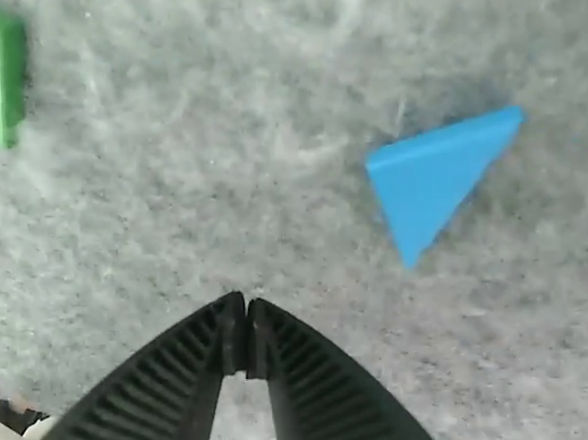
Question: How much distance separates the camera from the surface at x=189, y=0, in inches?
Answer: Depth: 4.7 in.

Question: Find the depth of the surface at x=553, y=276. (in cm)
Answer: About 14.8 cm.

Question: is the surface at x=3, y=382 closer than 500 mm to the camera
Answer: yes

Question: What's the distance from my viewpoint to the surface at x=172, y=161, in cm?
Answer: The surface at x=172, y=161 sits about 14.6 cm away.

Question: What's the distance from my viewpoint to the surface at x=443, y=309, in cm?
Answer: Somewhere near 16.2 cm.

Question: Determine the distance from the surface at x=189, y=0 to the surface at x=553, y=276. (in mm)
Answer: I'd say 121 mm.

